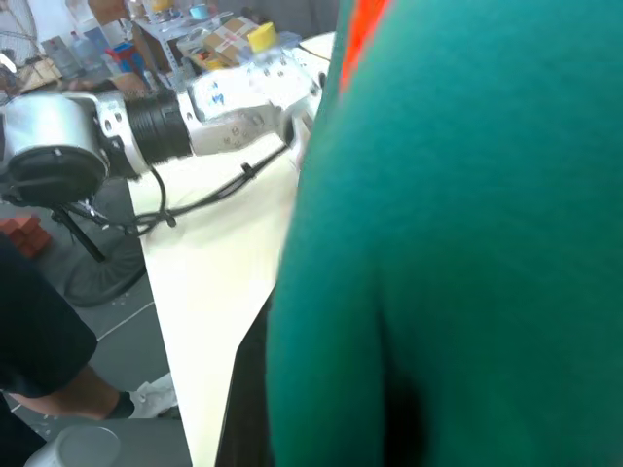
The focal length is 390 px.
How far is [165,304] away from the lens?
32.9 cm

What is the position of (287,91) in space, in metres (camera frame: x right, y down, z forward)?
(-0.015, -0.113, 0.307)

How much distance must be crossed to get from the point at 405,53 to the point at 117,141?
0.979 feet

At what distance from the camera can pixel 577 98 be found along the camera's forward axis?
5.0 centimetres

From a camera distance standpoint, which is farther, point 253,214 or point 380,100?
point 253,214

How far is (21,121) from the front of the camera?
270mm

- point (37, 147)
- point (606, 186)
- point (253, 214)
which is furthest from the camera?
point (253, 214)

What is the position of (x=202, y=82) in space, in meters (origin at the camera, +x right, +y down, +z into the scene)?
(-0.085, -0.124, 0.315)

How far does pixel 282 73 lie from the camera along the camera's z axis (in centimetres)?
31.2

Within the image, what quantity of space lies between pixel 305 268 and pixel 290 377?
18 millimetres

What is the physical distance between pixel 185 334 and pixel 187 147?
0.153 m

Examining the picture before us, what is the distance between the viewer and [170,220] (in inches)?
16.00

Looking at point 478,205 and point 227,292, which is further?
point 227,292

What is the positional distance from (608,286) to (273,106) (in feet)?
0.946

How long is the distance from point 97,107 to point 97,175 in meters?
0.057

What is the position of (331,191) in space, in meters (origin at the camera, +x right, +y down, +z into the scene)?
(0.004, -0.006, 0.059)

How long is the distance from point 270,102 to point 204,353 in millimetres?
201

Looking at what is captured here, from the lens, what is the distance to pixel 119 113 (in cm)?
30.3

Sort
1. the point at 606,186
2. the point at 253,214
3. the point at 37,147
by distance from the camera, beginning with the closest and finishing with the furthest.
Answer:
the point at 606,186 → the point at 37,147 → the point at 253,214

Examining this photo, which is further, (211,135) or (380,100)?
(211,135)

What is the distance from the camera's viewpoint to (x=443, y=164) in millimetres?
55

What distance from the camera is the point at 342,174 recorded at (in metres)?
0.059

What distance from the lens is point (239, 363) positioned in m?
0.074
